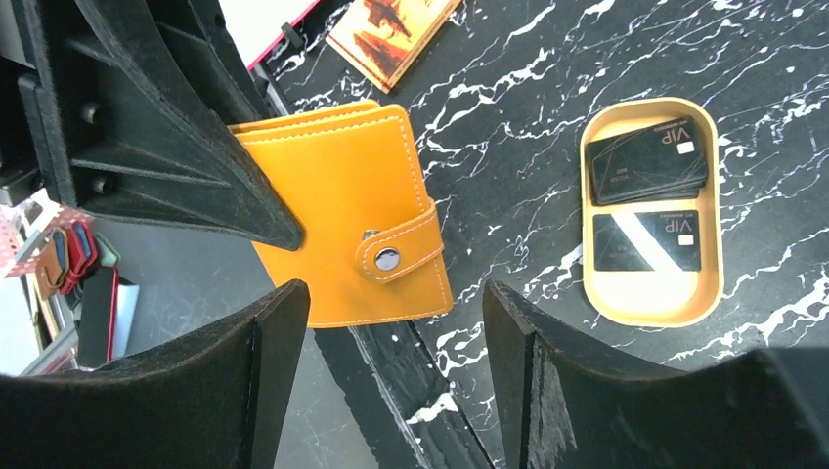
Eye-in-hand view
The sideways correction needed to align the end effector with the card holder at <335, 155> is 2.0 centimetres to the left.
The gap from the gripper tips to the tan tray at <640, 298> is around 31.1 centimetres.
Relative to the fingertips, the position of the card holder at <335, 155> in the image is higher.
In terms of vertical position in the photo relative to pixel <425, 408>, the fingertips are further up.
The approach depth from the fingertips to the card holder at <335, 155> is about 3.6 centimetres.
